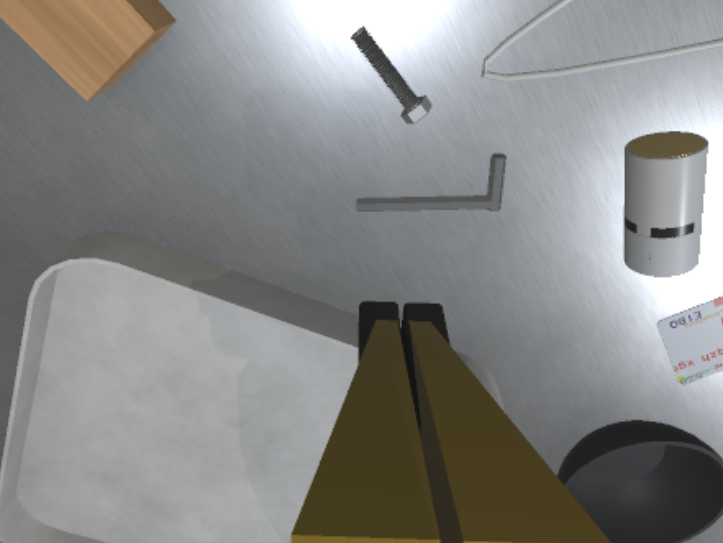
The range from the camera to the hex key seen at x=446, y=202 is 289 millimetres.
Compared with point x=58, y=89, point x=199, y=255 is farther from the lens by 45 millimetres.
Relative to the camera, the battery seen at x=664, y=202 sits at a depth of 261 millimetres.
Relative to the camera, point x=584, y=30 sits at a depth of 254 millimetres.
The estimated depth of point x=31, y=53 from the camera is 258 millimetres.
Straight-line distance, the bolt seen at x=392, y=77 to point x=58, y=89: 157 millimetres.
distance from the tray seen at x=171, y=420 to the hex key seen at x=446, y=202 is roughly 227 millimetres
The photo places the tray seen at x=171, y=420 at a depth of 371 millimetres.
